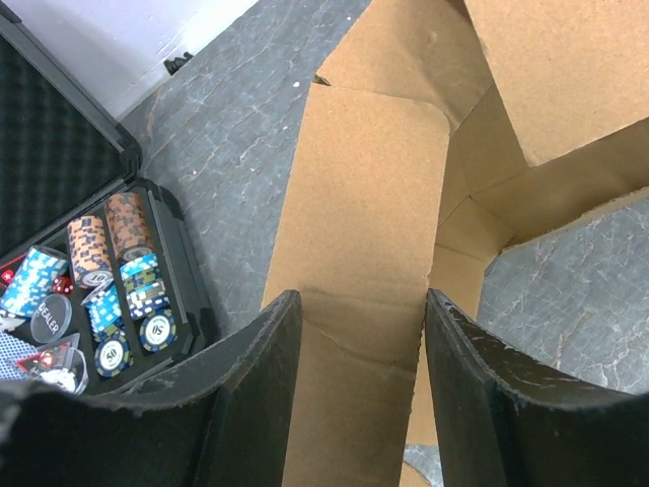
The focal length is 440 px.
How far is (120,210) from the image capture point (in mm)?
467

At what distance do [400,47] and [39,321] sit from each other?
1.565 ft

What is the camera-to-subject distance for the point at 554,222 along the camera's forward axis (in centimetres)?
35.9

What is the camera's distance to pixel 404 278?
0.14 meters

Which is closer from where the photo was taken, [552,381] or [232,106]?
[552,381]

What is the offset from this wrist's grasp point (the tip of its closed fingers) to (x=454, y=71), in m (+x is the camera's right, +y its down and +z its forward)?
(0.035, -0.082, 0.008)

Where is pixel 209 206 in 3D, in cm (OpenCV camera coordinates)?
(-12.9, -4.2, 51.2)

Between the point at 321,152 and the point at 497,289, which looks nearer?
the point at 321,152

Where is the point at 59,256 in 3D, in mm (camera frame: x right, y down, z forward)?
(-282, 14, 495)

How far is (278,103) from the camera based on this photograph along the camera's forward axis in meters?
0.51

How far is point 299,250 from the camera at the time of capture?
0.15 meters

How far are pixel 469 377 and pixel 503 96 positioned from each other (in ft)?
0.30

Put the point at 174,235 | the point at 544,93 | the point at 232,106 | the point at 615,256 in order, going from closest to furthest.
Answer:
the point at 544,93 < the point at 615,256 < the point at 174,235 < the point at 232,106

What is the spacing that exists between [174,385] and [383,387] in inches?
3.09

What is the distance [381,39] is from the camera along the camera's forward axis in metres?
0.16

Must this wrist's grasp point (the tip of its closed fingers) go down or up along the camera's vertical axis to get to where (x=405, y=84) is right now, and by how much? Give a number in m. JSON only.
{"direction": "up", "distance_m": 0.078}

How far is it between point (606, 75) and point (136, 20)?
57.9cm

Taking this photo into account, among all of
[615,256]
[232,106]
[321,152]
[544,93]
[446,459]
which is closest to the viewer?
[446,459]

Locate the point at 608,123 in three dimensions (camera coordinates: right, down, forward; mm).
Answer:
(84, -36, 121)

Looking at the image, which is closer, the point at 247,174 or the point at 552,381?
the point at 552,381

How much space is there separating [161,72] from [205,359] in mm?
605

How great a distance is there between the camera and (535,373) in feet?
0.24

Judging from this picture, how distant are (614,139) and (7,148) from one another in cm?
58.0

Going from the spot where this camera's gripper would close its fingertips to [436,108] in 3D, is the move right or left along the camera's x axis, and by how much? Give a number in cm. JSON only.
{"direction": "right", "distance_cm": 2.8}

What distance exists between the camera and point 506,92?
0.428 ft

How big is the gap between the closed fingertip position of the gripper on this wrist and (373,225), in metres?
0.03

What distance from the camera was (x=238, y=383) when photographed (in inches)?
3.02
